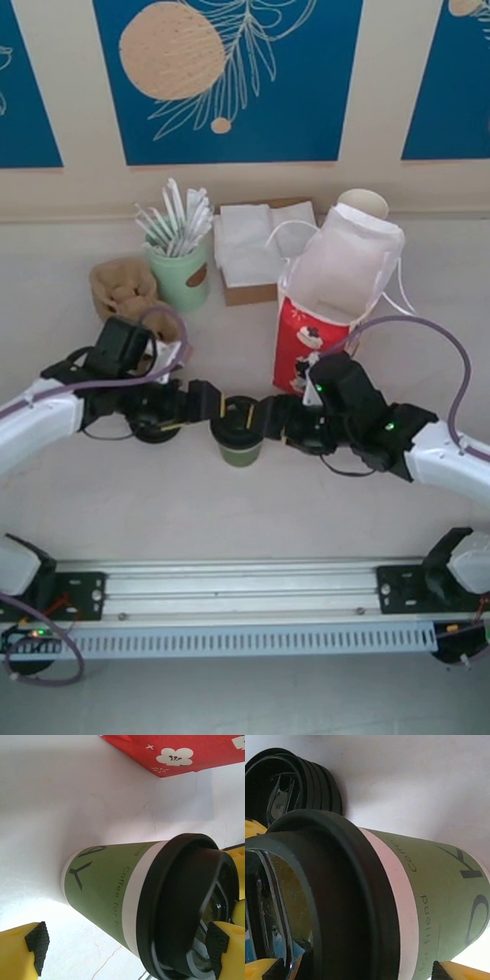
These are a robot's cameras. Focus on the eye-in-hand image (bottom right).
Prompt: where's the loose black lid @ (284, 782) from the tool tip, lateral vertical and depth
Answer in a sentence.
Response: Using the gripper's own axes, the move from the fingertips to the loose black lid @ (284, 782) is 6.2 cm to the left, 2.5 cm up and 18.7 cm forward.

